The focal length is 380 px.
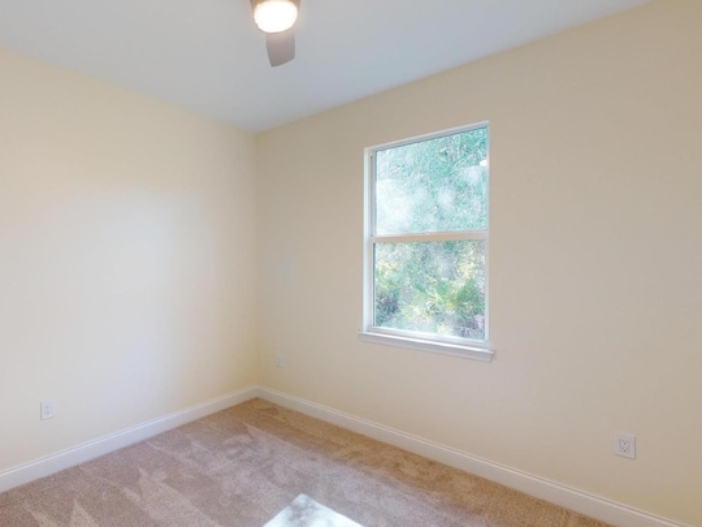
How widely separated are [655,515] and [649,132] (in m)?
1.82

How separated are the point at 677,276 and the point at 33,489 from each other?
3.55 meters

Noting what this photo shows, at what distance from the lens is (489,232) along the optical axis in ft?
7.63

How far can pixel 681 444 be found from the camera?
5.92 ft

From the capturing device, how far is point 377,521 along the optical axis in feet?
6.30

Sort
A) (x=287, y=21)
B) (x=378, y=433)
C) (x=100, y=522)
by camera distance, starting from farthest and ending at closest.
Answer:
(x=378, y=433) → (x=100, y=522) → (x=287, y=21)

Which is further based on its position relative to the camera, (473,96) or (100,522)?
(473,96)

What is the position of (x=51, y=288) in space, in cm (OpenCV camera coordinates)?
(-187, 15, 227)

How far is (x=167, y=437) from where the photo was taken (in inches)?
108

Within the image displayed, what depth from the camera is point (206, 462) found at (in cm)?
243

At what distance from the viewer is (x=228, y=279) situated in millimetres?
3379

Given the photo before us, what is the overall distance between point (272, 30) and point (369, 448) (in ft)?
8.39

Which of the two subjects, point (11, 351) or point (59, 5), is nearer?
point (59, 5)

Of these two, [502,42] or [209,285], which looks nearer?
[502,42]

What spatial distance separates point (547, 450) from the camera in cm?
213

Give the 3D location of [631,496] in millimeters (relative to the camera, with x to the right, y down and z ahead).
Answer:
(1359, 1133, 1910)

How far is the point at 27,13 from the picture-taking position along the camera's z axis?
1.80 metres

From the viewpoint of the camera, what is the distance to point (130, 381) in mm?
2673

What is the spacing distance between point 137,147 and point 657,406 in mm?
3484

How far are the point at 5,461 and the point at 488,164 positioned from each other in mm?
3319

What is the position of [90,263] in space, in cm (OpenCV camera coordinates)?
(-175, 0, 245)

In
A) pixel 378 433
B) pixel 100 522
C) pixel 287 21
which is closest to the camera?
pixel 287 21

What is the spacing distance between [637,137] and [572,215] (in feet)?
1.47
